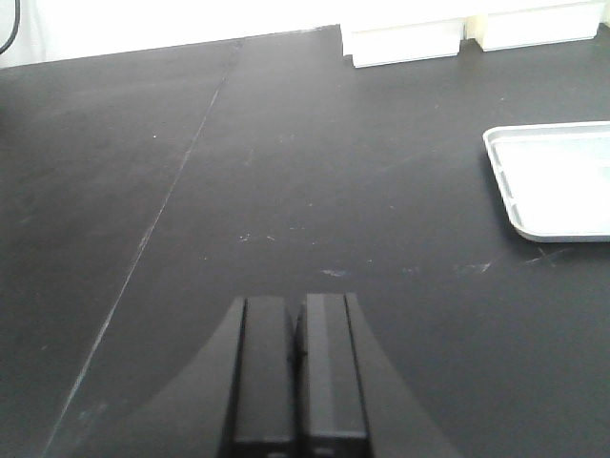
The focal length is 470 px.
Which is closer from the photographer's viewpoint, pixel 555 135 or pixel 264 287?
pixel 264 287

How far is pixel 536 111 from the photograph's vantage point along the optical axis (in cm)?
44.0

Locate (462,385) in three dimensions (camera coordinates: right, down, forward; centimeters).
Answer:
(8.3, 8.7, 23.3)

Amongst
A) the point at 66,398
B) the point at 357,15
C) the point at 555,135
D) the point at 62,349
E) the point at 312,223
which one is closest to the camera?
the point at 66,398

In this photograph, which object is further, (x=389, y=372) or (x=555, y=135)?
(x=555, y=135)

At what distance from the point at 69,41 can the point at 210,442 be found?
886 millimetres

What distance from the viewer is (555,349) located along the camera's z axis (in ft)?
0.79

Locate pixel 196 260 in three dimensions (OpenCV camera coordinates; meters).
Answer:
(-0.071, 0.037, 0.343)

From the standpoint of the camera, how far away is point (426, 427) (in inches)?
2.84

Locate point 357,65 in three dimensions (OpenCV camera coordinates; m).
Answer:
(0.081, -0.184, 0.605)

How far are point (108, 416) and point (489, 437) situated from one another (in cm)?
18.8

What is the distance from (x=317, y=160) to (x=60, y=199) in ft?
0.80

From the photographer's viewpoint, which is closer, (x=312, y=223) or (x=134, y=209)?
(x=312, y=223)

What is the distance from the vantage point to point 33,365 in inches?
11.16

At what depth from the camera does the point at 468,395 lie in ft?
0.75

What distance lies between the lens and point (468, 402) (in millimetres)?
226

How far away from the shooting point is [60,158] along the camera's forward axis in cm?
52.0

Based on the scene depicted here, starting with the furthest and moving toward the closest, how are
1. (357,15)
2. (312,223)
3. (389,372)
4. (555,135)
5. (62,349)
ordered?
(357,15) > (555,135) > (312,223) > (62,349) > (389,372)

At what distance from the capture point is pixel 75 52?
0.82 metres

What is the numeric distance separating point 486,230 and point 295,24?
1.892ft

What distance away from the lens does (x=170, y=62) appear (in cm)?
75.7

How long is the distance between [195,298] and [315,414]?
0.25 metres

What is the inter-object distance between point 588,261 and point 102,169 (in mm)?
427
